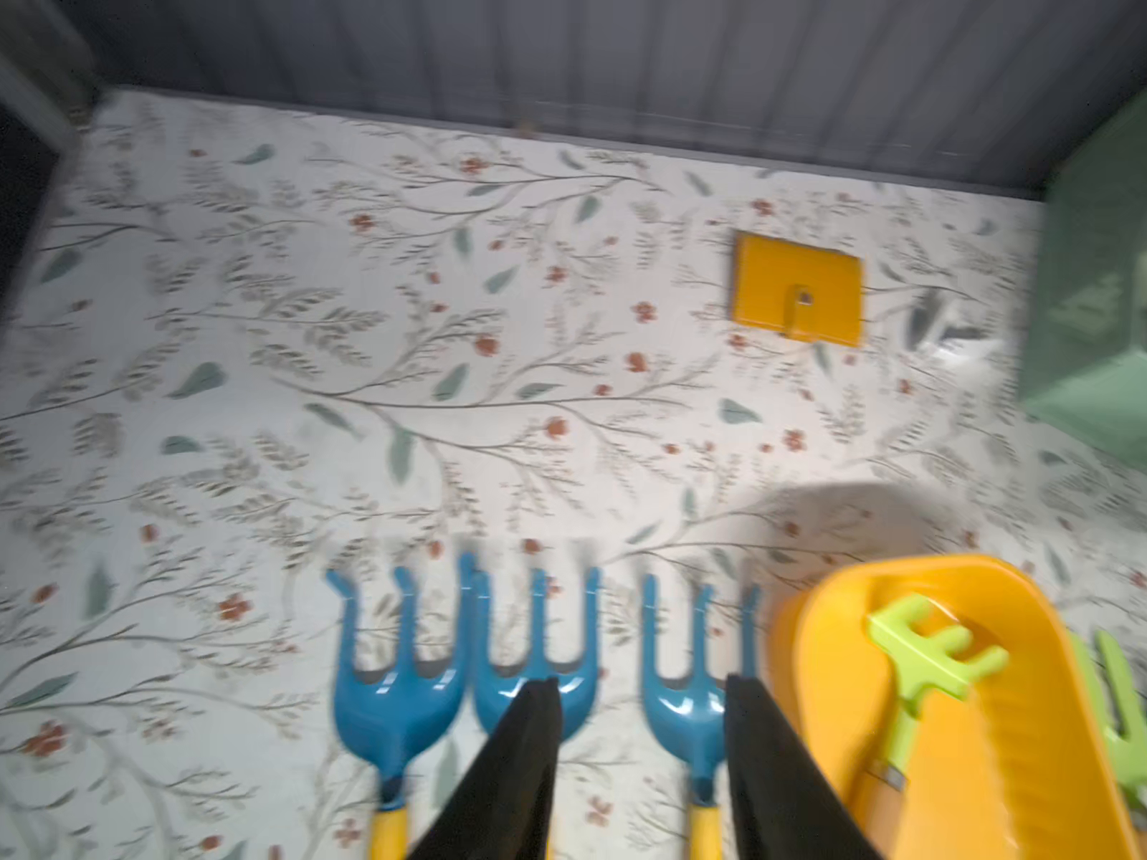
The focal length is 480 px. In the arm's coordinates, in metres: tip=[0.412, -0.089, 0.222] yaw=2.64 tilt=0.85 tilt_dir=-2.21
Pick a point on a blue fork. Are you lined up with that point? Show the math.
Blue fork: pixel (394, 714)
Where the gripper would land, going straight down: (582, 652)
Gap right in the picture ≈ -0.101 m
Gap up in the picture ≈ -0.028 m
Picture right, in the arm's axes = (cos(yaw), sin(yaw)) = (cos(2.64), sin(2.64)) = (-0.877, 0.481)
Picture up, in the arm's axes = (-sin(yaw), cos(yaw)) = (-0.481, -0.877)
Move = gap right × picture right + gap up × picture up = -0.101 × (-0.877, 0.481) + (-0.028) × (-0.481, -0.877) = (0.102, -0.024) m
Goal = tip + move = (0.412, -0.089) + (0.102, -0.024) = (0.514, -0.113) m
Length of the move = √(0.102² + (-0.024)²) = 0.105 m
Lined up (within 0.02 m)? 0.105 ≥ 0.02, so no
